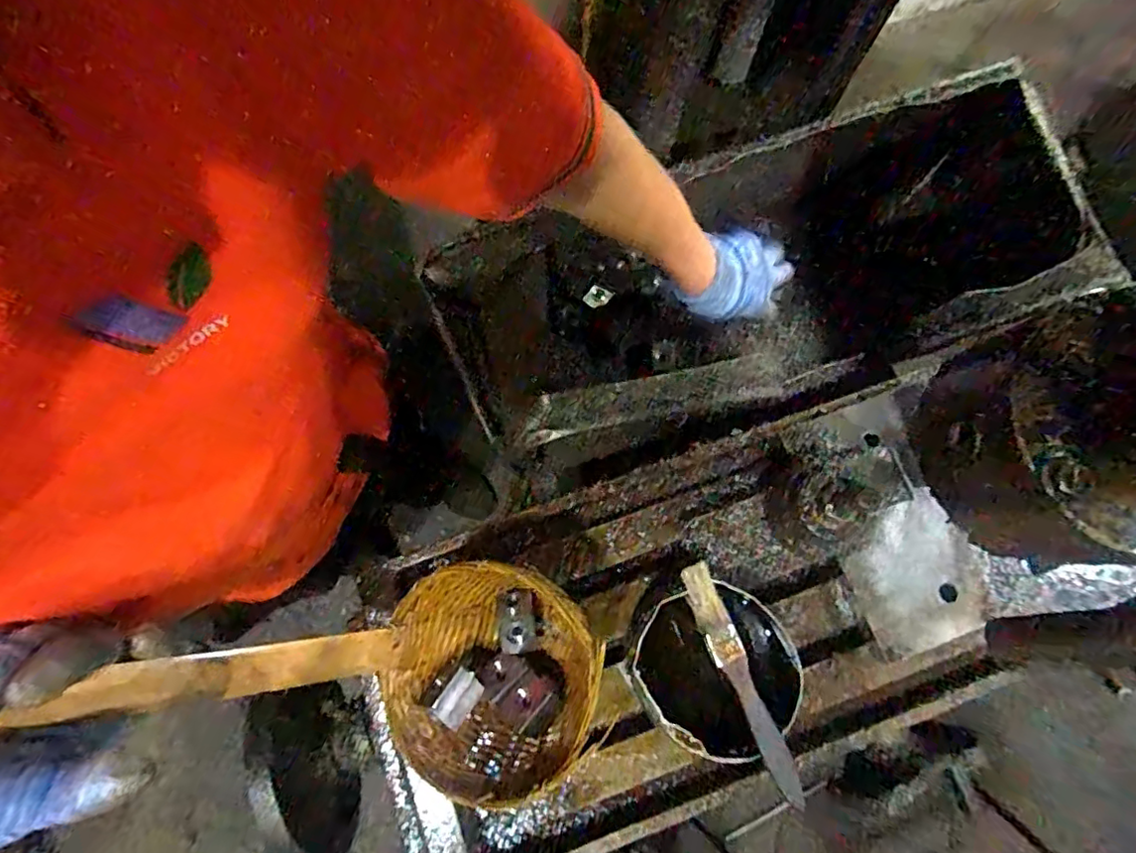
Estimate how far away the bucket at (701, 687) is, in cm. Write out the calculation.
Edge pixels: (646, 614), (790, 730)
Physical size ≈ 12.6 cm
Size in pixels = √((790 − 646)² + (730 − 614)²) = 185 px
Focal length ≈ 570 px
Distance = focal length × physical size / size in pixels = 570 × 12.6 / 185 = 38.8 cm
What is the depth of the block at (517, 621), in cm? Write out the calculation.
Edge pixels: (517, 588), (517, 654)
Physical size ≈ 4.4 cm
Size in pixels = 654 − 588 = 66 px
Distance = focal length × physical size / size in pixels = 570 × 4.4 / 66 = 38.0 cm
